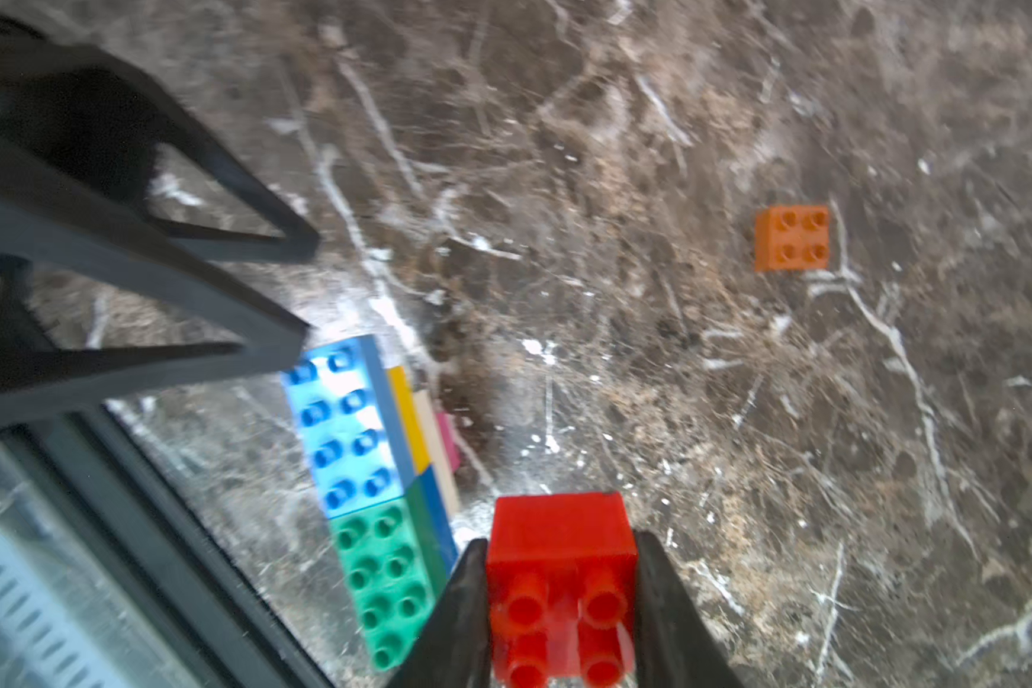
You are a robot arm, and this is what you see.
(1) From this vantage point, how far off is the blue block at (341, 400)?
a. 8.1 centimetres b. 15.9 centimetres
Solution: b
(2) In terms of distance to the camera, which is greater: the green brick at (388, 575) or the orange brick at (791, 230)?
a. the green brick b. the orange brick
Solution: b
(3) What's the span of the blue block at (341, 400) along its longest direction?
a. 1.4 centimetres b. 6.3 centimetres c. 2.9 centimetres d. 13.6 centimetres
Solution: b
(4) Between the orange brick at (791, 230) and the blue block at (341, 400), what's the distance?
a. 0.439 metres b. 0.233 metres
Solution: b
